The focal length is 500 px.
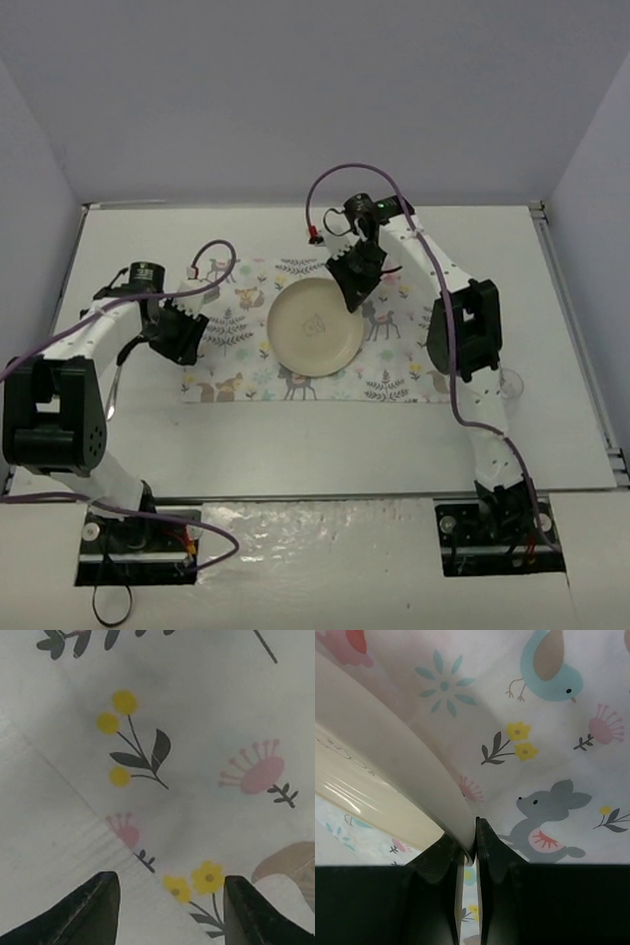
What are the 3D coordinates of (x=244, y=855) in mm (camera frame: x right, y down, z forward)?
(33, 26, 187)

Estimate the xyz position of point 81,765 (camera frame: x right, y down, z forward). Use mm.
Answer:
(-25, -7, 172)

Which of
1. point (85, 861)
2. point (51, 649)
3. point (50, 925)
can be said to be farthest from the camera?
point (85, 861)

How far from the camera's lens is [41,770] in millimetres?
173

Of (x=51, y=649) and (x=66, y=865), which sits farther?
(x=66, y=865)

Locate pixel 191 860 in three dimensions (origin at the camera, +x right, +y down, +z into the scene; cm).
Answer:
(1.3, 2.8, 18.6)

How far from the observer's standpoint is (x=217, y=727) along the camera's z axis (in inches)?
6.67

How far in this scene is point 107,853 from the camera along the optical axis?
18.4cm

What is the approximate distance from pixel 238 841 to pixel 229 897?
0.052 meters

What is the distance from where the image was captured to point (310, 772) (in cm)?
17.6

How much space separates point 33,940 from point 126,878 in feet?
0.317

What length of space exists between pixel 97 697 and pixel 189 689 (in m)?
0.030

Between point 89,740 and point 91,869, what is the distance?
0.162ft

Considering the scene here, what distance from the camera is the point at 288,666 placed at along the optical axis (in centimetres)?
16.3

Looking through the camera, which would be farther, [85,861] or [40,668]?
[85,861]

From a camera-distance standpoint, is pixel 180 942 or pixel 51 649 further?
pixel 180 942

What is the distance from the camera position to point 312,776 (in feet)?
0.579

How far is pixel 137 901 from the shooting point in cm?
19.2

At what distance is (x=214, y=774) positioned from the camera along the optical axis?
17.5 centimetres

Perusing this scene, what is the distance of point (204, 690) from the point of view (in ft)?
0.541

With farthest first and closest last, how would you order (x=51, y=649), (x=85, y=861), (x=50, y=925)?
(x=85, y=861)
(x=51, y=649)
(x=50, y=925)

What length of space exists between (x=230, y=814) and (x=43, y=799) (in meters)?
0.067

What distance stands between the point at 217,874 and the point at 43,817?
0.068m
